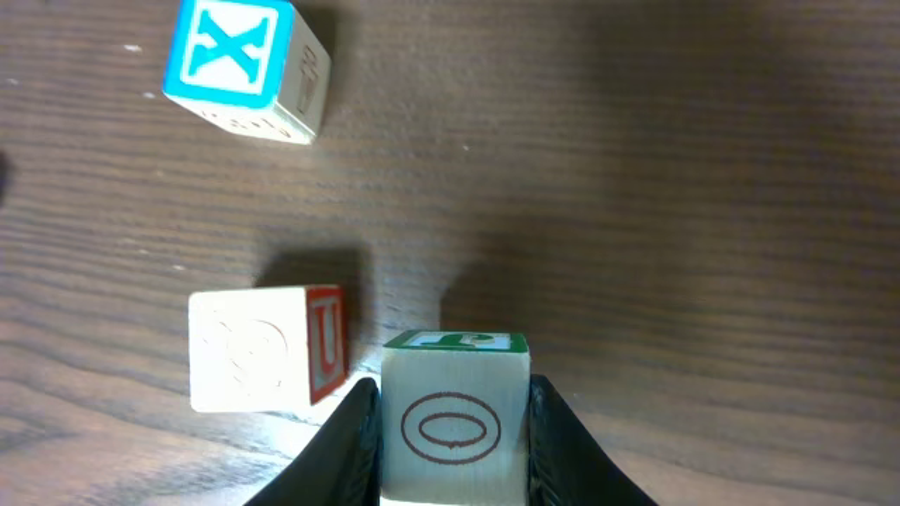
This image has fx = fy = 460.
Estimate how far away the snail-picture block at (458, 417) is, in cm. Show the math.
True size: about 2.8 cm
Edges: (383, 416), (527, 419)
Size in pixels = sqrt((527 - 383)^2 + (419 - 416)^2) = 144 px
Depth = focal length * true size / size in pixels = 460 * 2.8 / 144 = 8.9 cm
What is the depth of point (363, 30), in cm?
14.4
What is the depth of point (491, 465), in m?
0.087
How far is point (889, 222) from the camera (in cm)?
12.7
